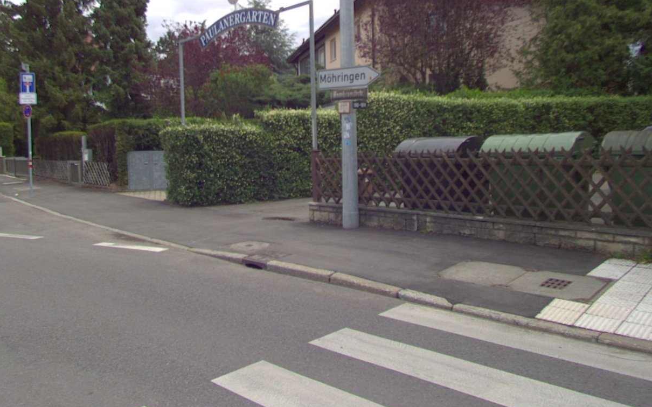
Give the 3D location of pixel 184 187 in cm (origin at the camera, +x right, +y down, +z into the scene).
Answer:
(-344, -38, 1280)

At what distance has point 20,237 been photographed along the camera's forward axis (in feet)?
31.2

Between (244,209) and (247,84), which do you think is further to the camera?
(247,84)

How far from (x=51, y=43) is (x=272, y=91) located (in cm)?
1257

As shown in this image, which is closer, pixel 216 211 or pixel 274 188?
pixel 216 211

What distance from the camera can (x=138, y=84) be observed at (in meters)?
22.4

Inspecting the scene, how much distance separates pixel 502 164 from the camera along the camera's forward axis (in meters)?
7.65

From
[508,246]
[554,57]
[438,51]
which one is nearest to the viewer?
[508,246]

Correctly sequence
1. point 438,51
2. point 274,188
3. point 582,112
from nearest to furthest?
1. point 274,188
2. point 582,112
3. point 438,51

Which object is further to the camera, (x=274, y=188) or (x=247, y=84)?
(x=247, y=84)

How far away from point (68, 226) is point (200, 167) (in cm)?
338

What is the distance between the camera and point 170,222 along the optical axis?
10.8m

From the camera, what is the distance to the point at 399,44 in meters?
18.3

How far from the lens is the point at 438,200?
825 centimetres

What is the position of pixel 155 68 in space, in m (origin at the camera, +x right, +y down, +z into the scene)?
(-7.81, -6.02, 23.69)

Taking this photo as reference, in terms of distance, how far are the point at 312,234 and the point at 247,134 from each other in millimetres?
5247

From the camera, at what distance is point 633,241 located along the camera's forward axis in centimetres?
653

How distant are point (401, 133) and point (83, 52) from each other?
16.3m

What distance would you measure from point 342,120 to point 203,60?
29.6 ft

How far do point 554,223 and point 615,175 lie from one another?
883 millimetres

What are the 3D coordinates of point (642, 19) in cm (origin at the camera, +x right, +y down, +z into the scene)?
(955, -546, 1690)

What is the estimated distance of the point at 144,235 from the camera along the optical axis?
955cm

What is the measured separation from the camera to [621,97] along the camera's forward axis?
1641 centimetres
